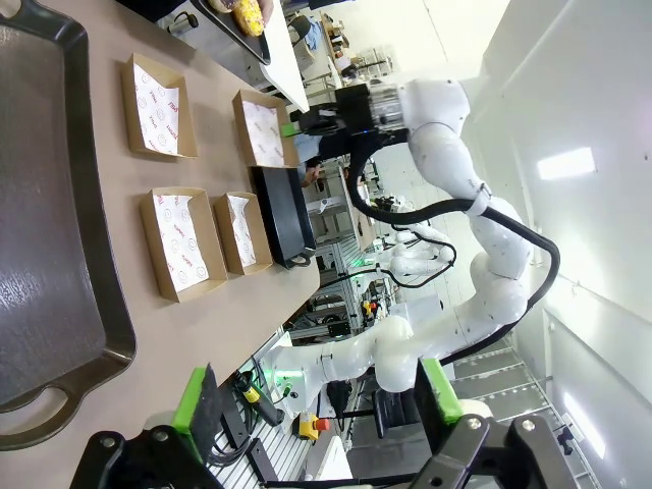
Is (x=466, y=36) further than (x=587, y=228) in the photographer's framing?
Yes

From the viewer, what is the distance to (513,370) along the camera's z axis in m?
4.37

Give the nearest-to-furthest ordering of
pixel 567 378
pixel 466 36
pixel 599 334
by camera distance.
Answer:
pixel 599 334 → pixel 567 378 → pixel 466 36

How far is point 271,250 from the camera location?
817 mm

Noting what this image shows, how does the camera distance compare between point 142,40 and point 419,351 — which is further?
point 419,351

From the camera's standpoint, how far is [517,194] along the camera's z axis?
12.448ft

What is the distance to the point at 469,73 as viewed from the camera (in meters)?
4.14

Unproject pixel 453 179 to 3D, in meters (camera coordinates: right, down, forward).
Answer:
(0.219, -0.119, 0.598)

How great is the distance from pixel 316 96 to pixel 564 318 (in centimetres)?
387.5

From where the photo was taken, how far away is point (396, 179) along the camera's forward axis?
4304 mm

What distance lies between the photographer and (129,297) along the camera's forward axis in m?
0.37

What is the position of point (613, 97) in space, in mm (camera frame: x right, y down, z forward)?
(1796, -949, 1650)

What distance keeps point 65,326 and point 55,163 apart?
0.16 meters

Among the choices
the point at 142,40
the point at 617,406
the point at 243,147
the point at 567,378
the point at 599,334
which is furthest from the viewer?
the point at 567,378

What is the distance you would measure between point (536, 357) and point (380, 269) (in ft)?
9.21

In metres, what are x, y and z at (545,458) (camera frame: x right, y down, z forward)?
(0.053, 0.050, 0.067)

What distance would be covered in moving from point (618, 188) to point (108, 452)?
272.8 centimetres

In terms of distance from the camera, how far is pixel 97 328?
31.2 centimetres

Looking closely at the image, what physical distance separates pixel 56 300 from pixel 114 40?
362 millimetres

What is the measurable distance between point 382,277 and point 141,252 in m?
2.61

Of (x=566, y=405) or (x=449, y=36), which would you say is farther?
(x=449, y=36)

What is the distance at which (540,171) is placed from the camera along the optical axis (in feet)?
10.10

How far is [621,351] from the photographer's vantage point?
201.0cm
